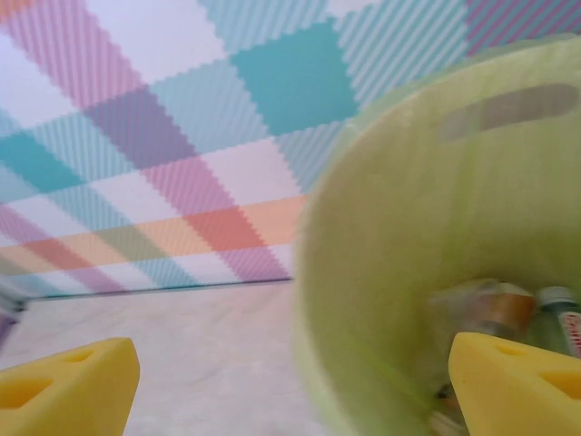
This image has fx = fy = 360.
If the robot kept only the left half of the image, would the white cap seen at (554, 294) still be visible?
No.

To get the white cap seen at (554, 294) out of the picture by the longest sideways route, do I slide it left or right?
Left.

